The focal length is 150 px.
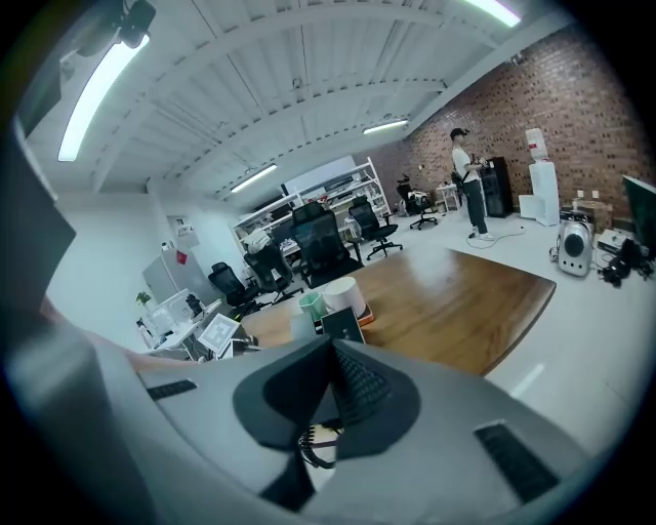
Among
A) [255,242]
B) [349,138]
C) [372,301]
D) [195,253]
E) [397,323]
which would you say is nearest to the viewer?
[397,323]

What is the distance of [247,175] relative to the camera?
3203 mm

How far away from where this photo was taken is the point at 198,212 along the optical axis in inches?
91.55

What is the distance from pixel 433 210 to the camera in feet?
11.440

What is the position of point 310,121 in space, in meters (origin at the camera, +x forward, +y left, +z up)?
(2.229, 0.361, 2.530)

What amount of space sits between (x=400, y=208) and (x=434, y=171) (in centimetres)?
157.2

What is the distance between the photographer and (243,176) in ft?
10.399

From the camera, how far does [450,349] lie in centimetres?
19.7

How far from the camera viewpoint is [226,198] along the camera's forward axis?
134.84 inches

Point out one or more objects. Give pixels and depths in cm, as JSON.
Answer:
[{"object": "telephone", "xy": [340, 325], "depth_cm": 27.1}]

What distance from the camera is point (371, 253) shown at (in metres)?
2.647

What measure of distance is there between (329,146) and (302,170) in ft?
2.990

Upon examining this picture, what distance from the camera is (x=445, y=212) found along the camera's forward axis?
9.990 ft

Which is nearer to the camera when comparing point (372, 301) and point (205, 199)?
point (372, 301)

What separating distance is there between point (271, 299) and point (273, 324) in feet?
6.951

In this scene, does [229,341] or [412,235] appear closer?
[229,341]

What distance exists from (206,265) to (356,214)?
2.616m

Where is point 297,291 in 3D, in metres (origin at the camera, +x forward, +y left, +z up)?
(2.413, 0.515, -0.489)
